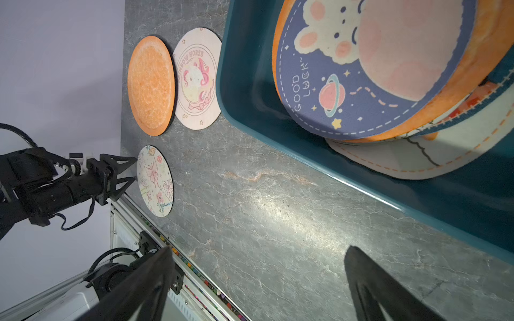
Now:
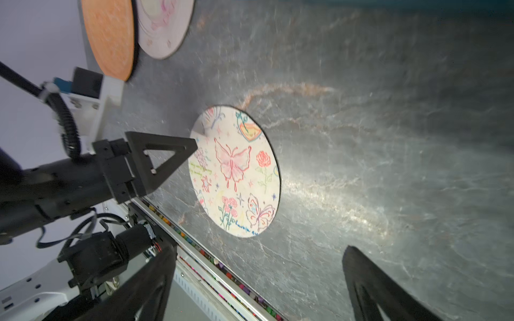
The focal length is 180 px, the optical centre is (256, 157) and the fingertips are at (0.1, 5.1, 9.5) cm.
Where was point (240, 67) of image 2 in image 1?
[255, 153]
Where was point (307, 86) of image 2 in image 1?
[300, 178]
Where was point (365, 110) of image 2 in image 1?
[335, 202]
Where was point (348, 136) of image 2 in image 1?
[325, 216]
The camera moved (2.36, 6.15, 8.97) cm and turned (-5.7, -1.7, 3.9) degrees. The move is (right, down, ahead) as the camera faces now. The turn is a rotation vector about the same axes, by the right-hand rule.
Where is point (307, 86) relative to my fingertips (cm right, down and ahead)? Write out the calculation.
In image 1: (300, 178)
Lens distortion: small, but non-square pixels can throw off triangulation
Depth ≈ 17.3 cm
Right of the camera ≈ 4.9 cm
Down from the camera ≈ -6.3 cm
From the fingertips = (right, down, depth) - fingertips = (4.9, -6.3, 17.3) - (0.1, 5.1, 9.5) = (4.8, -11.4, 7.8) cm
Between the fingers? no
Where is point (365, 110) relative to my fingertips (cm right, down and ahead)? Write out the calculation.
In image 1: (335, 202)
Lens distortion: small, but non-square pixels can throw off triangulation
Depth ≈ 15.3 cm
Right of the camera ≈ 9.2 cm
Down from the camera ≈ -3.8 cm
From the fingertips = (right, down, depth) - fingertips = (9.2, -3.8, 15.3) - (0.1, 5.1, 9.5) = (9.1, -8.9, 5.8) cm
Between the fingers? no
